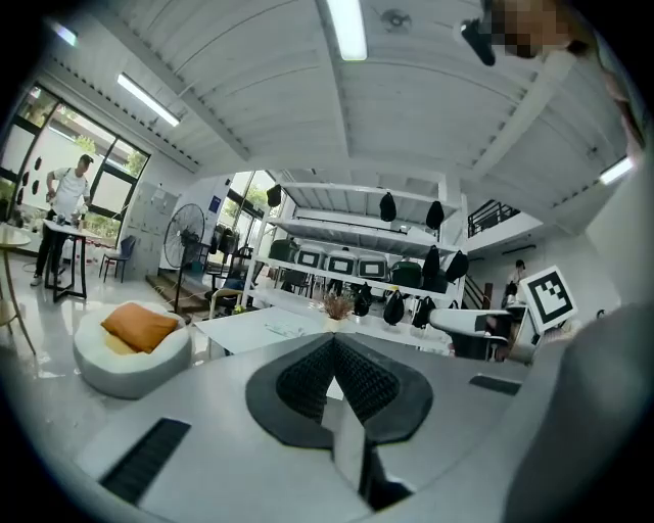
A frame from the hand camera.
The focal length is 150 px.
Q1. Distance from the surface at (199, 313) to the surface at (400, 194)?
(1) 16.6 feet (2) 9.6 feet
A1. 2

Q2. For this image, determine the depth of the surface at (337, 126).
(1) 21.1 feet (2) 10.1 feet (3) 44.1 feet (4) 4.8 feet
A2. 4

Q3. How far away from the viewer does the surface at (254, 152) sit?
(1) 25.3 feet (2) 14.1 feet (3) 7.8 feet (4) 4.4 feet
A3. 3

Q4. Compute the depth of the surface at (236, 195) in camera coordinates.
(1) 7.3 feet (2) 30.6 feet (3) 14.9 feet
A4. 3

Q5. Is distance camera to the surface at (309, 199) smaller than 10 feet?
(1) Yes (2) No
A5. 1

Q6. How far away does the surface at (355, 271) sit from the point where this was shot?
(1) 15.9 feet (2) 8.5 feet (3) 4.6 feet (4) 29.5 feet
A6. 3

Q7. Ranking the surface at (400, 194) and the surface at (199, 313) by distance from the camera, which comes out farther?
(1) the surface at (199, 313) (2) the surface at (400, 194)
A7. 1

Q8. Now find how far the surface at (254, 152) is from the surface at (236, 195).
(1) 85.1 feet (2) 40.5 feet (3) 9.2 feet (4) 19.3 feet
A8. 3

